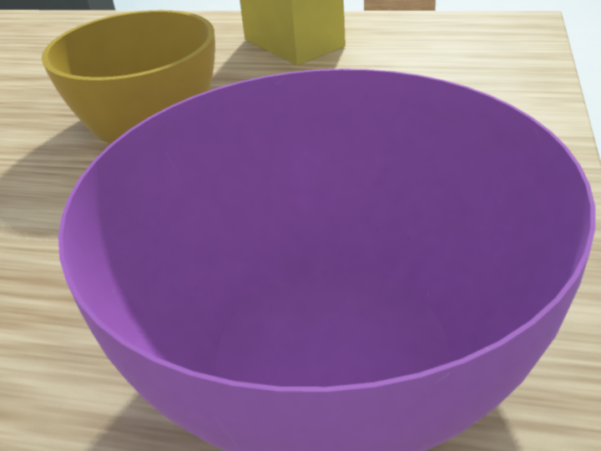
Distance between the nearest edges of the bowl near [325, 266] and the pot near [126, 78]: 114 mm
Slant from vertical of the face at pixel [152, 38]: 13 degrees
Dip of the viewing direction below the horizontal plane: 38 degrees
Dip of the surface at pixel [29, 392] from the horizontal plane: 0 degrees
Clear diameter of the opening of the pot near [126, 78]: 106 mm
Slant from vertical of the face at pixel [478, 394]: 7 degrees
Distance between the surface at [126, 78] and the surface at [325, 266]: 173 mm
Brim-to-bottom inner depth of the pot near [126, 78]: 49 mm
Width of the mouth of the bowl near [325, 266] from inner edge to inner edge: 176 mm
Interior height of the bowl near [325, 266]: 88 mm
